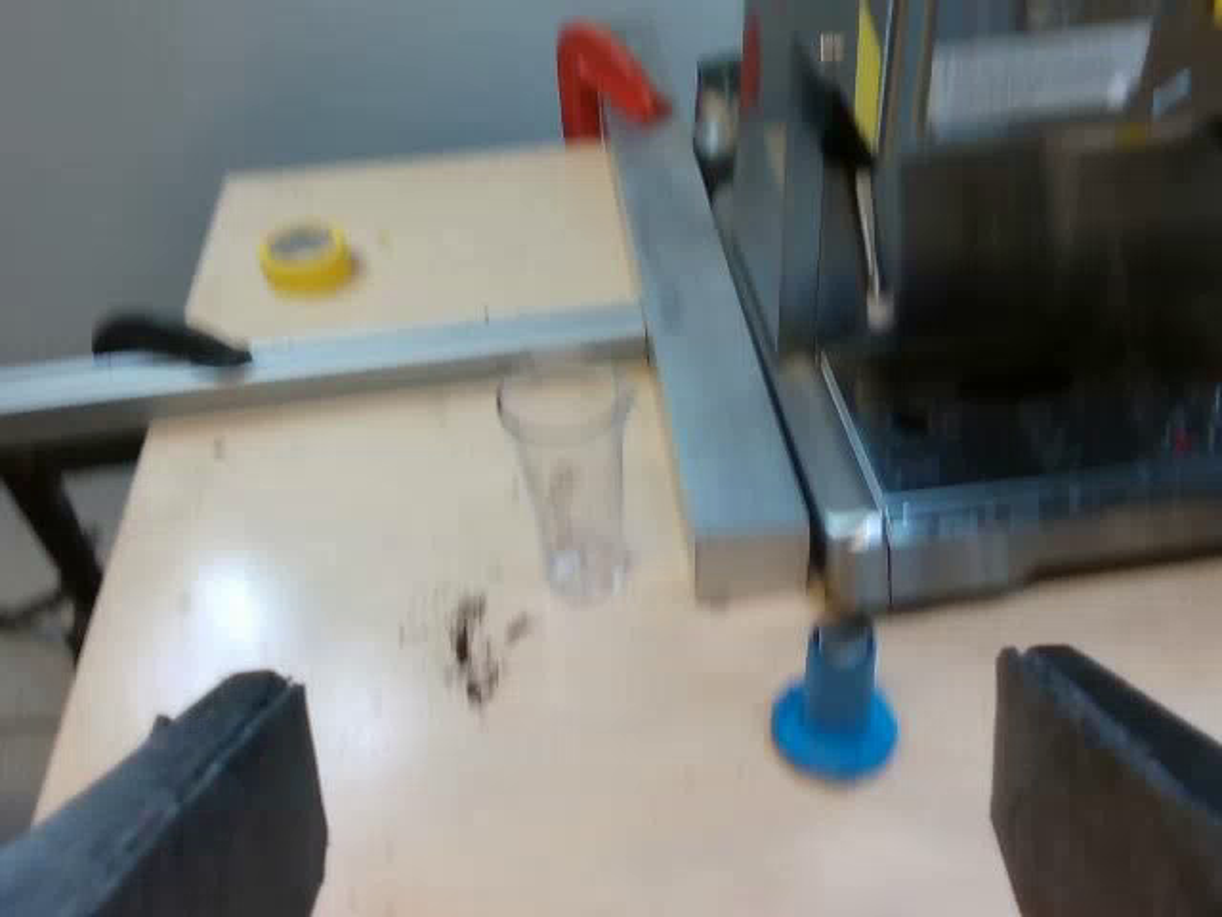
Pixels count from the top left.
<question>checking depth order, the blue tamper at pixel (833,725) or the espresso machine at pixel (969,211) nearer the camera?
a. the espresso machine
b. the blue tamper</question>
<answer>b.</answer>
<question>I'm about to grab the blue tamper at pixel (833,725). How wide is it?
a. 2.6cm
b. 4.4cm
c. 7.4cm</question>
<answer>b.</answer>
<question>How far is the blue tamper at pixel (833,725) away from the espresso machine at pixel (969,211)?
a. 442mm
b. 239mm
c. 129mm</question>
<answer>b.</answer>
